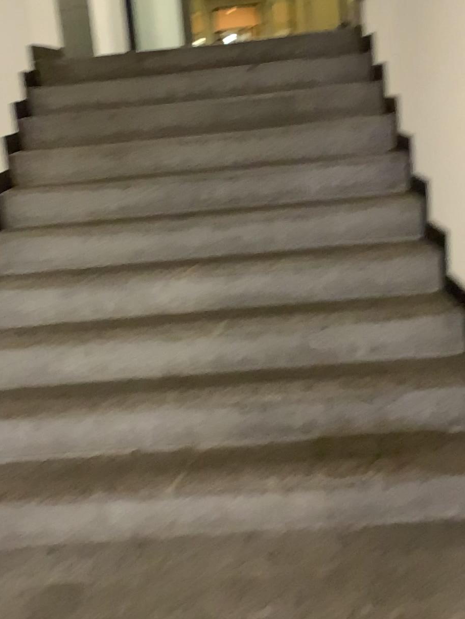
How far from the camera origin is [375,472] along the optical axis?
8.65 ft

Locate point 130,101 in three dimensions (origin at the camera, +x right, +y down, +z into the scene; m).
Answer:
(-0.58, -1.18, 4.50)

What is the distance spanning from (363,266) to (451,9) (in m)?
1.08

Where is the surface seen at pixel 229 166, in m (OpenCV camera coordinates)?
(-0.01, -0.71, 3.97)

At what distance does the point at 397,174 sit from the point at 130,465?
1.85m

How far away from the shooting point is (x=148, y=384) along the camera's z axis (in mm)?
3000

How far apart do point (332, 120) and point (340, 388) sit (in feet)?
5.72

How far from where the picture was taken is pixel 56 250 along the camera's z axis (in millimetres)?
3565

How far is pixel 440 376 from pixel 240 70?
2.46 metres

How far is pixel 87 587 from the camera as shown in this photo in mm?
2378

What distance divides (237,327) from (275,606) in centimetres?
119

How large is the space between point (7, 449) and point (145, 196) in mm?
1483

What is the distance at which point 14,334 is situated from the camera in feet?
10.5

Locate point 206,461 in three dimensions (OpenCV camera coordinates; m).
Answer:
(-0.09, 0.51, 2.78)

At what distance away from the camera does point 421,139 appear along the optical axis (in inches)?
133

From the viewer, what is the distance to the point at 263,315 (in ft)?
10.6

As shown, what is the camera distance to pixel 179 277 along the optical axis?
3.37 meters

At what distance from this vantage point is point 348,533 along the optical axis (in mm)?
2569
